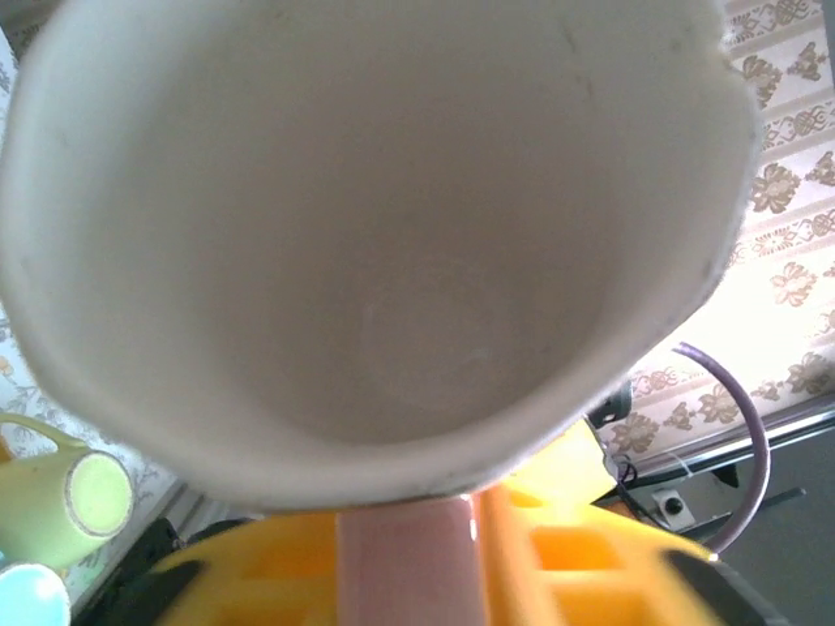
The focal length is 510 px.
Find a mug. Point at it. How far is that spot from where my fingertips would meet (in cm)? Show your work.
Where the fingertips would meet: at (431, 499), depth ~ 9.4 cm
Mug: at (68, 498), depth ~ 30.5 cm
Ahead = object depth - fingertip depth = 30.5 - 9.4 = 21.1 cm
Right of the fingertips ~ -21.6 cm
Down from the fingertips ~ 7.8 cm
Total distance = sqrt(ahead**2 + right**2 + down**2) = sqrt(21.1**2 + (-21.6)**2 + 7.8**2) = 31.2 cm
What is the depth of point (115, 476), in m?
0.344
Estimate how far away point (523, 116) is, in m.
0.083
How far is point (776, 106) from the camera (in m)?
0.661
